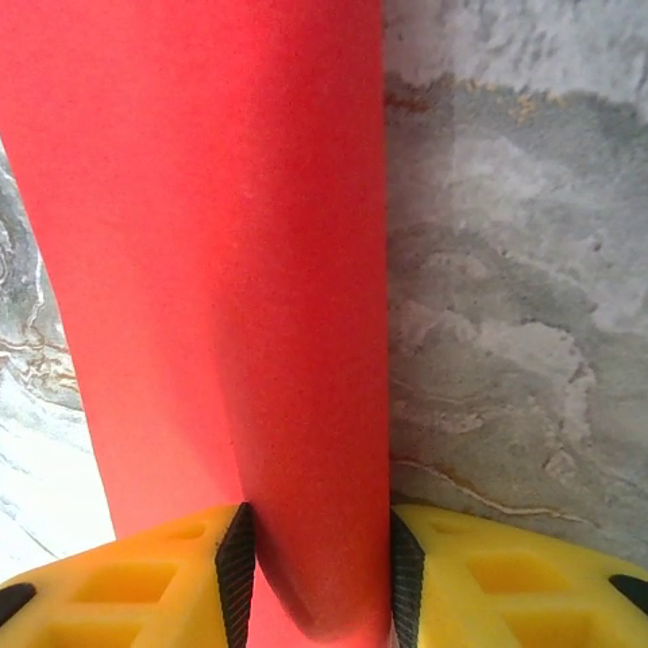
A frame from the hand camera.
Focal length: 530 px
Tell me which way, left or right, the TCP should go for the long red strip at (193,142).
left
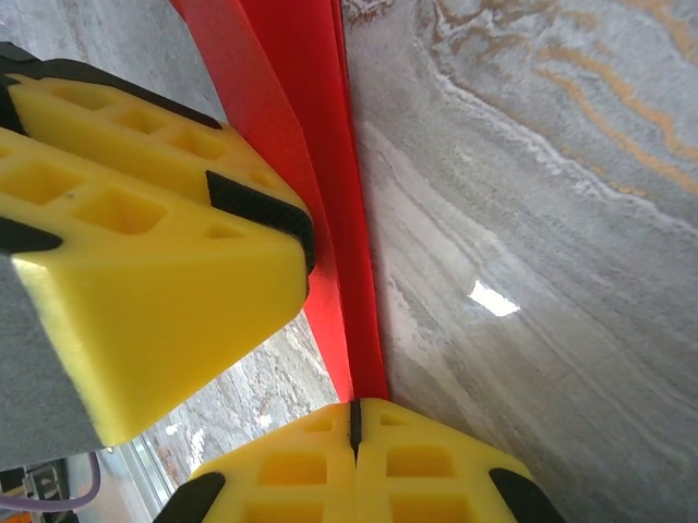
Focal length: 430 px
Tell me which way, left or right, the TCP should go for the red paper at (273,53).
left
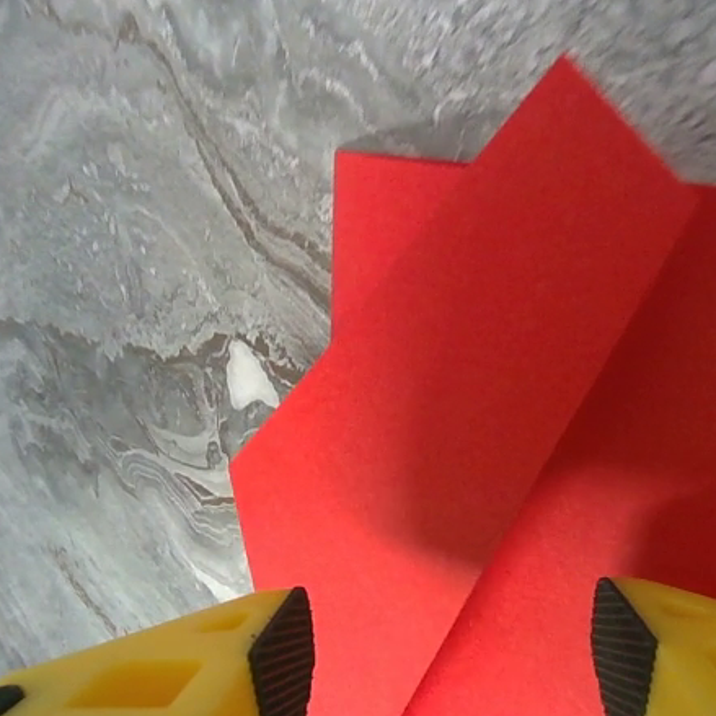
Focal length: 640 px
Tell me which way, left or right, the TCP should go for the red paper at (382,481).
left
